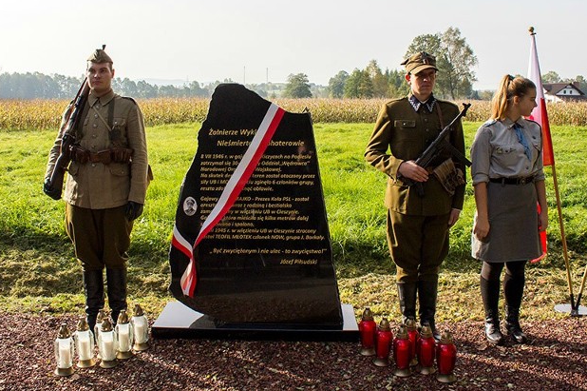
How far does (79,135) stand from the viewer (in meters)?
4.23

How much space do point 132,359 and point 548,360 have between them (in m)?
2.84

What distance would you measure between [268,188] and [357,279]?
2690 mm

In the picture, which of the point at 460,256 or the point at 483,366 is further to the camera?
the point at 460,256

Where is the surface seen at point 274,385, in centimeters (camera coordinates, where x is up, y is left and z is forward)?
(-119, 12, 373)

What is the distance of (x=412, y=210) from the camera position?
4.13 metres

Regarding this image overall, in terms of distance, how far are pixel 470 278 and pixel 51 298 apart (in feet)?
14.4

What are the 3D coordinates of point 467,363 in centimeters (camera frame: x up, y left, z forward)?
(-113, -117, 400)

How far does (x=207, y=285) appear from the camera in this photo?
14.6 ft

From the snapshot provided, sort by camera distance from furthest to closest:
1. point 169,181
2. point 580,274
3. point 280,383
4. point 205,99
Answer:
point 205,99 → point 169,181 → point 580,274 → point 280,383

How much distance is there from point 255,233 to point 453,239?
3920mm

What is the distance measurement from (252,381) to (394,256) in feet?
4.42

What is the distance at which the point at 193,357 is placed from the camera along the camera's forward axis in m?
4.11

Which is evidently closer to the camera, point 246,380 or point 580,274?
point 246,380

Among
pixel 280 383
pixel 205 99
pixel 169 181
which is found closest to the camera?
pixel 280 383

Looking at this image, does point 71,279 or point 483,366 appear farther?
point 71,279

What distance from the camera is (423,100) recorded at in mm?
4163

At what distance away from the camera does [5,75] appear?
56467 millimetres

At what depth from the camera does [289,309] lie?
445cm

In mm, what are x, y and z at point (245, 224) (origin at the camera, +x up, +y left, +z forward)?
(-210, 353, 4373)

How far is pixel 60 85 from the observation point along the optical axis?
2081 inches

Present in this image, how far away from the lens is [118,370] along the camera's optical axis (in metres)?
3.91

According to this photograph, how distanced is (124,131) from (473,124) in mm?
14415
